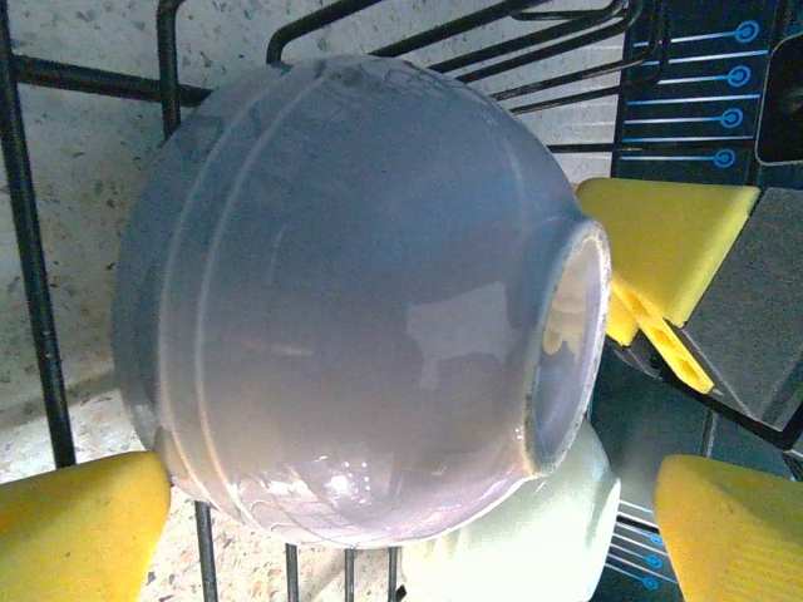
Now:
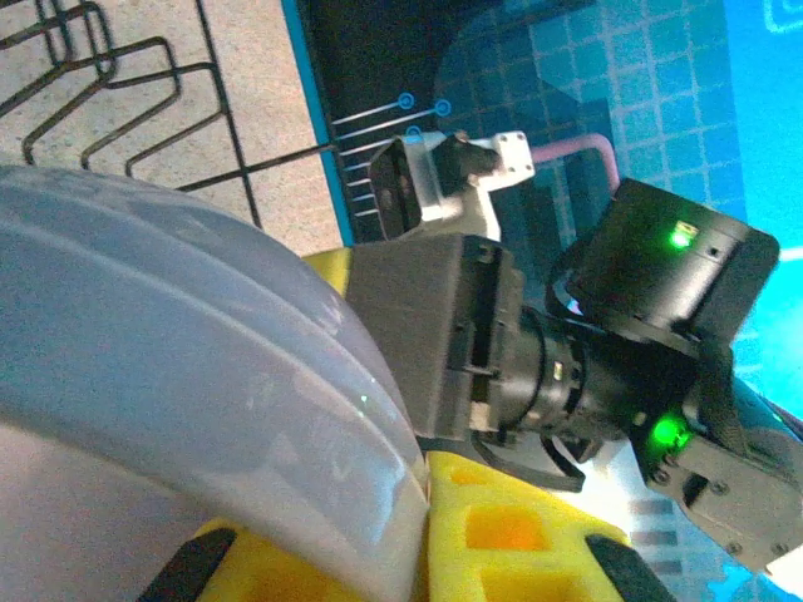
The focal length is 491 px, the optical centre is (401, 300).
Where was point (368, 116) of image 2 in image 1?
[686, 43]
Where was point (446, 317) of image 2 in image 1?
out of view
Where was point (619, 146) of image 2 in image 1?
out of view
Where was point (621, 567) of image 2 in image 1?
on the gripper
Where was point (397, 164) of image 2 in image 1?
moved
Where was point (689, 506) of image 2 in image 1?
moved
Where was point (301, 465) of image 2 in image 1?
moved
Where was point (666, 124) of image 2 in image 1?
out of view
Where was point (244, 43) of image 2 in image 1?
out of view
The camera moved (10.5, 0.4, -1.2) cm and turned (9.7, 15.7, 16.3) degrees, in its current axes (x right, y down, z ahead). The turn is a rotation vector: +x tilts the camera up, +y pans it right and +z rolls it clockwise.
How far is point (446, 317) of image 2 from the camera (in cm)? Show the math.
Same point in image 1: out of view, so can't triangulate
Estimated depth: about 14.0 cm
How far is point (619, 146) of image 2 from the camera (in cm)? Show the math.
Same point in image 1: out of view, so can't triangulate
Estimated depth: about 50.2 cm
